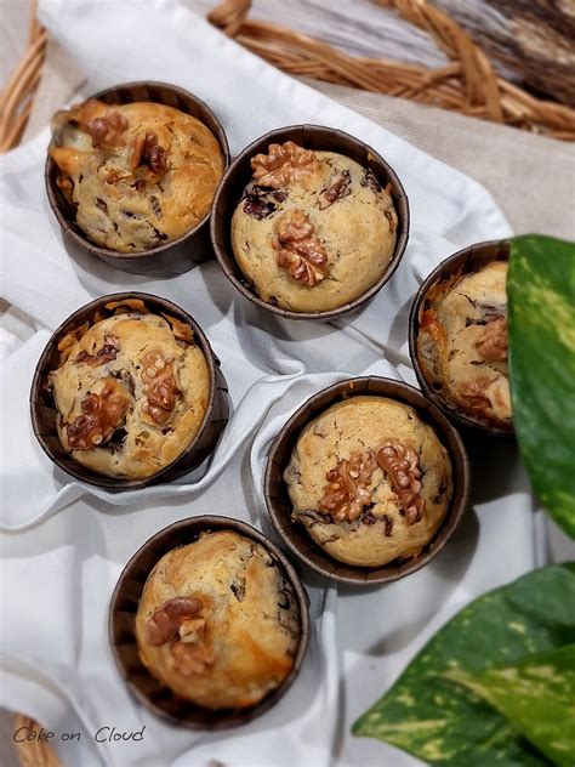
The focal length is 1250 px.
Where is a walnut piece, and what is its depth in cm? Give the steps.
Pixel: (403, 477)
Edges: (390, 439), (419, 520)
Size in the image = √((419 - 390)² + (520 - 439)²) = 86 px
Actual size ≈ 2.8 cm
Distance = focal length × actual size / size in the image = 1250 × 2.8 / 86 = 40.7 cm
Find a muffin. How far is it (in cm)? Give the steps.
Pixel: (129, 391)
Edges: (108, 476), (142, 301)
Size in the image = √((142 - 108)² + (476 - 301)²) = 178 px
Actual size ≈ 6.2 cm
Distance = focal length × actual size / size in the image = 1250 × 6.2 / 178 = 43.5 cm
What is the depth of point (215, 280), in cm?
48.8
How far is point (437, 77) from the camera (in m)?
0.507
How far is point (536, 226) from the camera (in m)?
0.511
